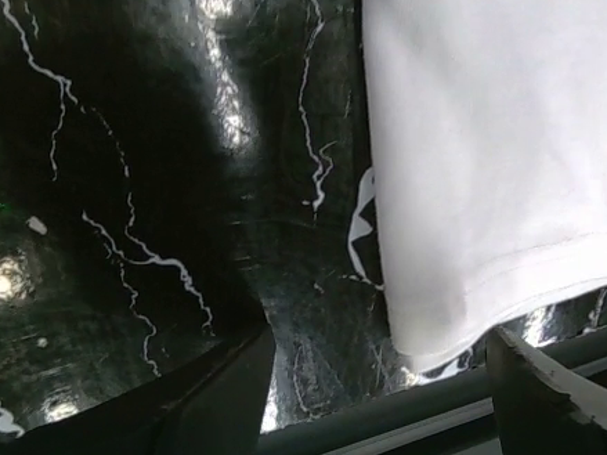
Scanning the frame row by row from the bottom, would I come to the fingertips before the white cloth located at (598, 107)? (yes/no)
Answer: Yes.
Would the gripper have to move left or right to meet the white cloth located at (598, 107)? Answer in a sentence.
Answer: With respect to the fingers, the white cloth located at (598, 107) is located on the right.
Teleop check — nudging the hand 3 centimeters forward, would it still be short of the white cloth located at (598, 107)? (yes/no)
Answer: Yes
